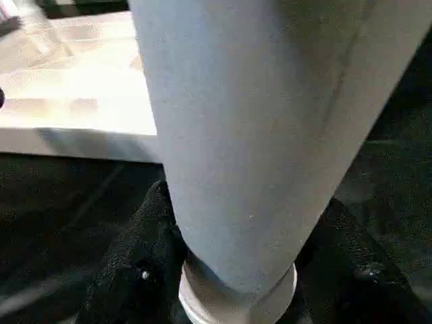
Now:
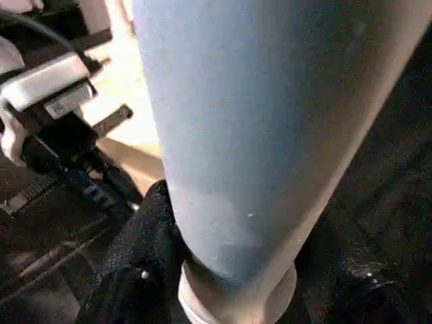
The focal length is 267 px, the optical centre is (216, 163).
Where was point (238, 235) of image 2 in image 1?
moved
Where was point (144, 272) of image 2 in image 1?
on the gripper
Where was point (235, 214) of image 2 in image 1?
moved
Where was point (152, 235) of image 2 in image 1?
on the gripper
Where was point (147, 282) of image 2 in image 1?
on the gripper
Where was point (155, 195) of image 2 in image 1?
on the gripper
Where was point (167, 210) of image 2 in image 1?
on the gripper
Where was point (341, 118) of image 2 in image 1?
on the gripper
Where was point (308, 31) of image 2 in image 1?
on the gripper
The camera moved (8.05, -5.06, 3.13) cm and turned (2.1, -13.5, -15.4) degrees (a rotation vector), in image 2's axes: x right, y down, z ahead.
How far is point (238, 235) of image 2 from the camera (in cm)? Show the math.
Same point in image 1: it moved, so can't triangulate
Depth ≈ 6.5 cm
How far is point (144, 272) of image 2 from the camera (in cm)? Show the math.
Same point in image 1: it moves with the camera, so can't triangulate
Depth ≈ 6.3 cm
